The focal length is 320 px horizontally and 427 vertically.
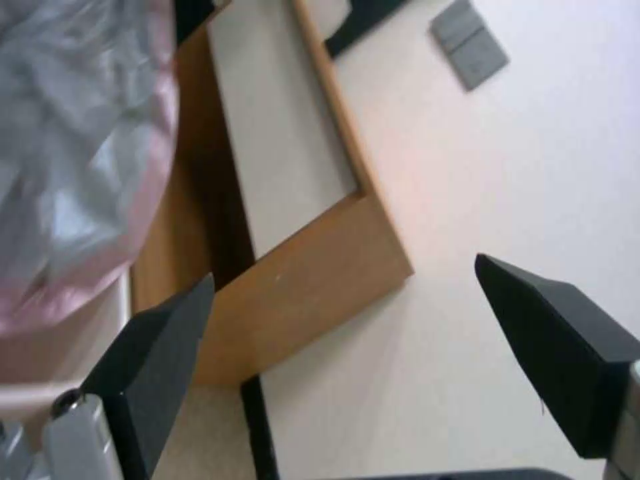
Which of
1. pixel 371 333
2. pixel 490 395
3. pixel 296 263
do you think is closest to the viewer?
pixel 296 263

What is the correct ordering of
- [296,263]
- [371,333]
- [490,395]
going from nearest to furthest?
1. [296,263]
2. [490,395]
3. [371,333]

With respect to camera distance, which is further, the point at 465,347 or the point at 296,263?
the point at 465,347

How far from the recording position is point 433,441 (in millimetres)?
566

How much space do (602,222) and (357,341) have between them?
45.7 centimetres

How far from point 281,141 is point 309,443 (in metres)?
0.471

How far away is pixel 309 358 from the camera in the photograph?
27.96 inches

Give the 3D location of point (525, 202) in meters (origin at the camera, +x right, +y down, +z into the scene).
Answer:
(0.380, -0.054, 0.597)

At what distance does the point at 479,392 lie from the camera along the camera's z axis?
21.82 inches

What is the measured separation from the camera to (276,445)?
69.6cm

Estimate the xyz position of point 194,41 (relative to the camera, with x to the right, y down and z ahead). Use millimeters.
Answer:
(-231, -274, 589)

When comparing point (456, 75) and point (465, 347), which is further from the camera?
point (456, 75)

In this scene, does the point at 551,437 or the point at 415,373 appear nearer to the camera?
the point at 551,437

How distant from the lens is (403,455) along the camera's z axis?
581mm

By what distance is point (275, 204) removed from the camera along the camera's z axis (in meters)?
0.418

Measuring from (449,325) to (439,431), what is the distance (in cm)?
14.3

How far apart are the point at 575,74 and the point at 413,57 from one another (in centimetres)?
32.1

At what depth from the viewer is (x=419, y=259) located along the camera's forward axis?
0.656 m

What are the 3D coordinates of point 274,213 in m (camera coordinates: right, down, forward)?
(-0.059, -0.027, 0.416)

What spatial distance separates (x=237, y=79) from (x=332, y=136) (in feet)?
0.656

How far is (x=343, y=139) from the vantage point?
38.9cm

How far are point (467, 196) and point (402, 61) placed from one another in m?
0.309

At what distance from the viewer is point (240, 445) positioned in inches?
27.09
